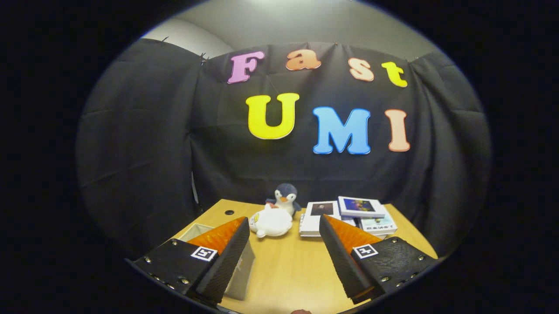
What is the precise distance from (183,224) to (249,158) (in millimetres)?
818

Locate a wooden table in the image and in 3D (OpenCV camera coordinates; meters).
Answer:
[288,266], at (0.018, 0.403, 0.359)

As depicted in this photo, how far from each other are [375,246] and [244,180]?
0.906 metres

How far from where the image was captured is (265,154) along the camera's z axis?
33.85 inches

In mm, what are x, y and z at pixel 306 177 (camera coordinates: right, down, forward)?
(139, 102, 833)

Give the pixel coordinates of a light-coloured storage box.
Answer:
(240,272)

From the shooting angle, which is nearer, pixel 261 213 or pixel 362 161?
pixel 261 213

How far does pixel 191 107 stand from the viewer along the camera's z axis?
2.795ft

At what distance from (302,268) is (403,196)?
782 mm

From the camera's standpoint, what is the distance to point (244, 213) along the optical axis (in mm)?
703

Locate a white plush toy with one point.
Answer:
(271, 221)

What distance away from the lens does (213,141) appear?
0.908 m

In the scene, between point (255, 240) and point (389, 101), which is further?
point (389, 101)

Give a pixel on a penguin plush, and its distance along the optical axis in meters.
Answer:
(284,197), 0.624 meters

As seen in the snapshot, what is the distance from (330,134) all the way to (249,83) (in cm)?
66.9

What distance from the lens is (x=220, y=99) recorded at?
2.854 ft

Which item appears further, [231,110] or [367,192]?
[231,110]

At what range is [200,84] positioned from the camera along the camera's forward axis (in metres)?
0.837

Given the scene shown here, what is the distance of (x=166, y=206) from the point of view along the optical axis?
2.292 ft

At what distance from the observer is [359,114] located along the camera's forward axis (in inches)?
27.64

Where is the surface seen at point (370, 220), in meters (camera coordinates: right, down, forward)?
(0.371, 0.284, 0.483)
